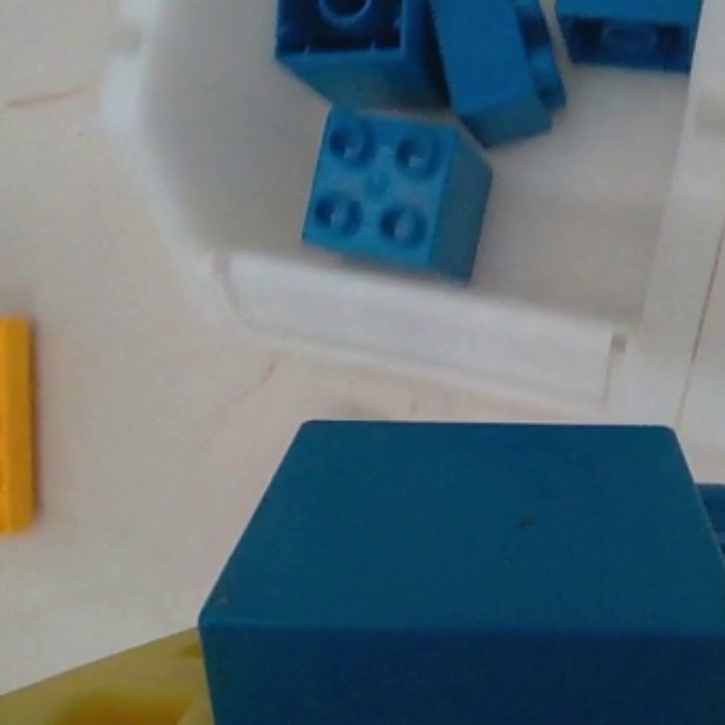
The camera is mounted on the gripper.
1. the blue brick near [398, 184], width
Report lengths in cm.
roughly 4 cm
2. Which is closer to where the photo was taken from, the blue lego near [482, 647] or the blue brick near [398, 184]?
the blue lego
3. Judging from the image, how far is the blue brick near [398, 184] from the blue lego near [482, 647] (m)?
roughly 0.14 m
